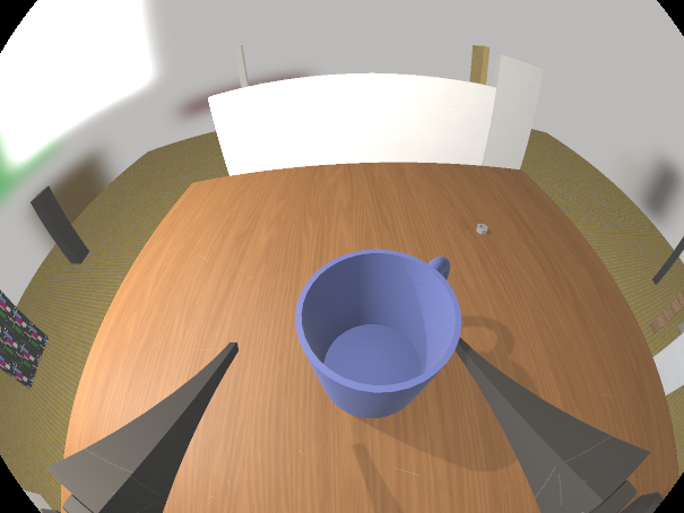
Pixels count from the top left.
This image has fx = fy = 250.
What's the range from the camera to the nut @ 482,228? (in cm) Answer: 27.2
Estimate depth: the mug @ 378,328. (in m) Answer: 0.191
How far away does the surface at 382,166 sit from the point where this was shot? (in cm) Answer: 39.5
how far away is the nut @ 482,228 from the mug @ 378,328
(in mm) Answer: 188
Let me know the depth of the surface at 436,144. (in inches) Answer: 21.6
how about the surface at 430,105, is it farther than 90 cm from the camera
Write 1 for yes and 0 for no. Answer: 0
